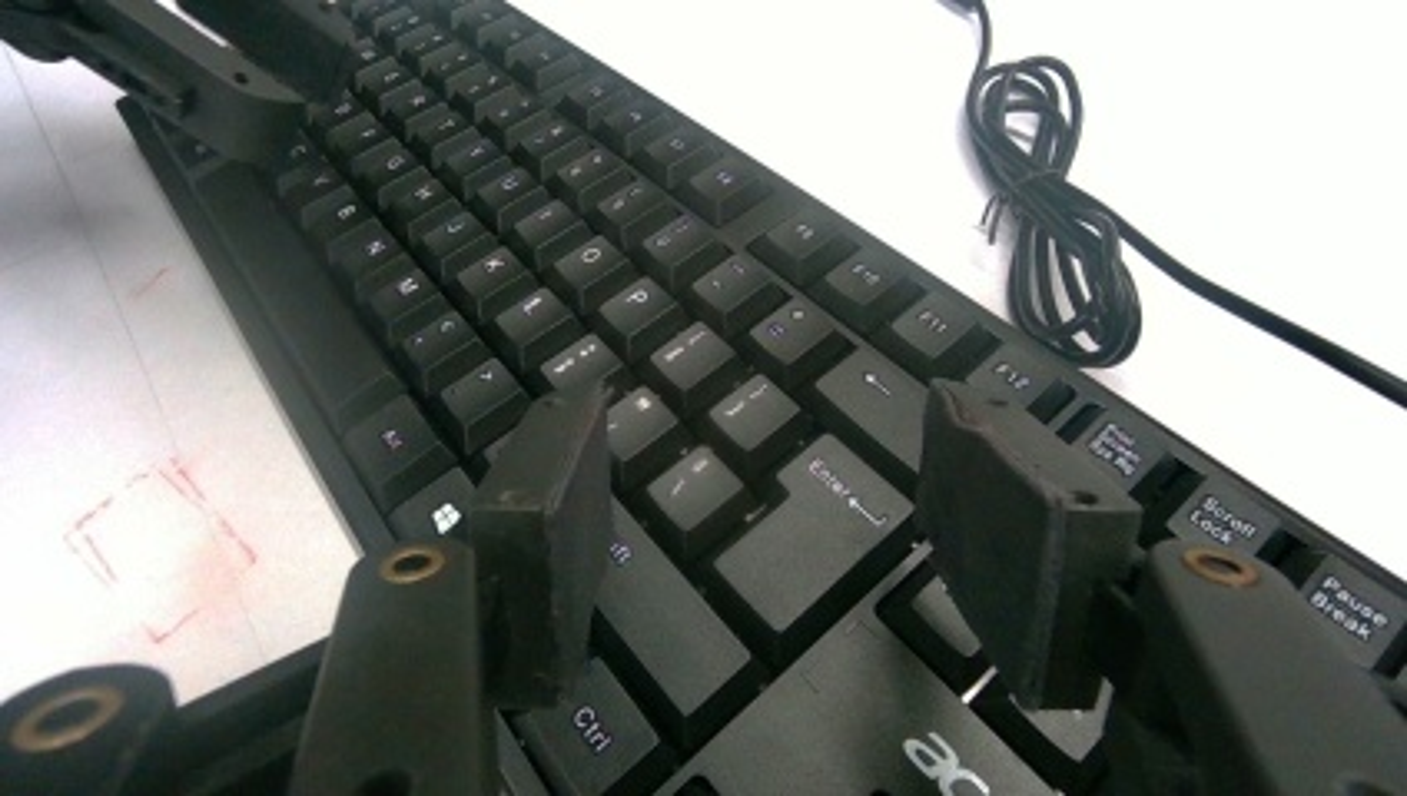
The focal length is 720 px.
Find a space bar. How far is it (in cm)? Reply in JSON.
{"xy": [333, 356], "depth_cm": 16.1}
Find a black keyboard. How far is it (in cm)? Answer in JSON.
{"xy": [509, 240], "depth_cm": 17.9}
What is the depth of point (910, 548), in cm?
12.5
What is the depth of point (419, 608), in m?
0.062
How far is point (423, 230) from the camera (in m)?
0.181
